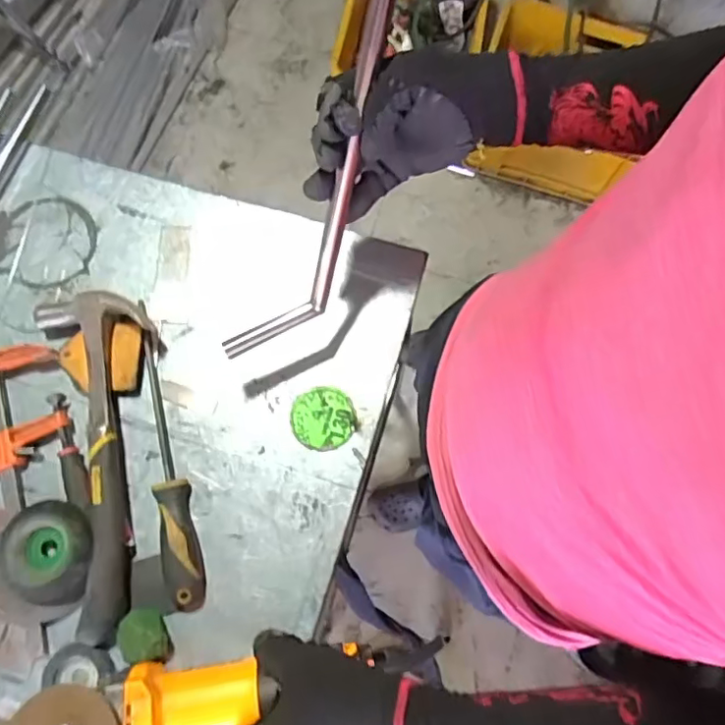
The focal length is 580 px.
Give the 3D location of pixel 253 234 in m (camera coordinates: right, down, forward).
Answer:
(-0.122, -0.144, 0.653)

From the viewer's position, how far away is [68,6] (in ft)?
6.099

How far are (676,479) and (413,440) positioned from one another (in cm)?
126.8

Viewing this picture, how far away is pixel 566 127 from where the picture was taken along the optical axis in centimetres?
45.9

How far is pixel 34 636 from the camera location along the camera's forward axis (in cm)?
53.4

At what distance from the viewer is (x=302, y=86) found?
1769 mm

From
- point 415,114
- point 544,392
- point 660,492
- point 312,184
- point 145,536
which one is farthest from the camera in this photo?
point 145,536

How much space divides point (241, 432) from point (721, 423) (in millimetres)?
456

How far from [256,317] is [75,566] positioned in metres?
0.295

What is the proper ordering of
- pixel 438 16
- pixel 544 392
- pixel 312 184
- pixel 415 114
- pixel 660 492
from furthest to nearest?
pixel 438 16 > pixel 312 184 > pixel 415 114 > pixel 544 392 > pixel 660 492

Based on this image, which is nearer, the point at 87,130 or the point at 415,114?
the point at 415,114

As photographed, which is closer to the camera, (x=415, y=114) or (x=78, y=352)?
(x=415, y=114)

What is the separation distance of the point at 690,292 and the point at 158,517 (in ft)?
1.623

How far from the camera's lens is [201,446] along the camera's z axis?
0.587m

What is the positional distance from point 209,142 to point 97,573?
1449mm

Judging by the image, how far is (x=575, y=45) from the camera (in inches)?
63.37

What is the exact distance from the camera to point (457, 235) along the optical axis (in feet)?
5.580

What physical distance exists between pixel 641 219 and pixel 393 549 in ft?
4.340

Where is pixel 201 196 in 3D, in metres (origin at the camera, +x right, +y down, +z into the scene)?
(-0.183, -0.188, 0.661)

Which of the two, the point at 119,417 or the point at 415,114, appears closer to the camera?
the point at 415,114

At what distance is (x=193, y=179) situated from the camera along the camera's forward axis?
5.409 ft

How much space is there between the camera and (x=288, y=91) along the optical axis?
175.9 centimetres

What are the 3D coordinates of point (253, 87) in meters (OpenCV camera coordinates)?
(-0.333, -0.842, 1.782)
